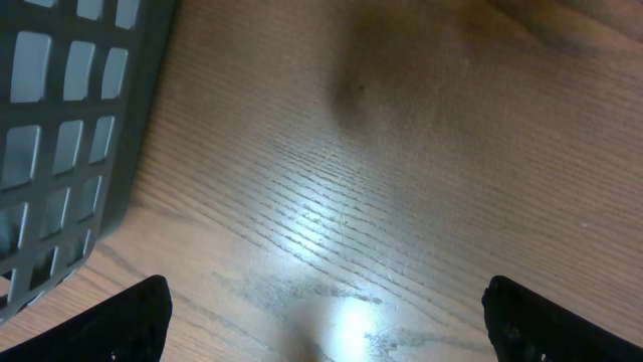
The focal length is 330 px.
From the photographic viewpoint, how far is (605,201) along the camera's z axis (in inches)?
7.36

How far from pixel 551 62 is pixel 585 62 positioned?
17 millimetres

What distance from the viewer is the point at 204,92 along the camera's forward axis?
21.3 centimetres

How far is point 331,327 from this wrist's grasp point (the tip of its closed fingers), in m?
0.16

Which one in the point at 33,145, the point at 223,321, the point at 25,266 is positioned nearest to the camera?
the point at 33,145

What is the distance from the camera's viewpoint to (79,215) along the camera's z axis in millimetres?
183

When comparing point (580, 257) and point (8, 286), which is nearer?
point (8, 286)

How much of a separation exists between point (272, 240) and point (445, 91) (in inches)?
5.81

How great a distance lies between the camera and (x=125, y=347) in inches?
3.24

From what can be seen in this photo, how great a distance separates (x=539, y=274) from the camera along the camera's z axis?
0.665 ft

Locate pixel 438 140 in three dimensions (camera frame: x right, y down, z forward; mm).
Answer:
(69, -25, 195)

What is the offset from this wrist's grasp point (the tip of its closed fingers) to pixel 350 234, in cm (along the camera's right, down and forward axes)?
(1.8, 0.2, 12.3)

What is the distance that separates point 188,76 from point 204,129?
3.5 cm

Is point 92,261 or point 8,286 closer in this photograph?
point 8,286

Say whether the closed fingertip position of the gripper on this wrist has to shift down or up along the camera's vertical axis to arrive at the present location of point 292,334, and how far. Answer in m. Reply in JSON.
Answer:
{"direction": "down", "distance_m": 0.081}

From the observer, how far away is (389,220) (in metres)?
0.21

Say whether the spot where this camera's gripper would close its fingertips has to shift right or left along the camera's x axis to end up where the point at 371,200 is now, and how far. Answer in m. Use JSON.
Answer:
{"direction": "right", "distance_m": 0.031}

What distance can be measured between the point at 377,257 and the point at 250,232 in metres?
0.09

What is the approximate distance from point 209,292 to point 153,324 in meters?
0.17

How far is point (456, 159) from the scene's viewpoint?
7.71 inches

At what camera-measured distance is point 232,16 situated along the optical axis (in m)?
0.20

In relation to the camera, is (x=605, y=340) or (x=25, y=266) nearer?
(x=605, y=340)

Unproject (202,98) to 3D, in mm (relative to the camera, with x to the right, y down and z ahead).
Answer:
(-80, -55, 214)

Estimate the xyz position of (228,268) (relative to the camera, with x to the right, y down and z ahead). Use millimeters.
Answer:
(-70, 64, 241)

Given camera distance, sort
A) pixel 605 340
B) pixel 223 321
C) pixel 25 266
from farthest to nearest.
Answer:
pixel 223 321 → pixel 25 266 → pixel 605 340

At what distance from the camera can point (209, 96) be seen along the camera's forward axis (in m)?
0.21

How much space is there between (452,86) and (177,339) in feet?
0.91
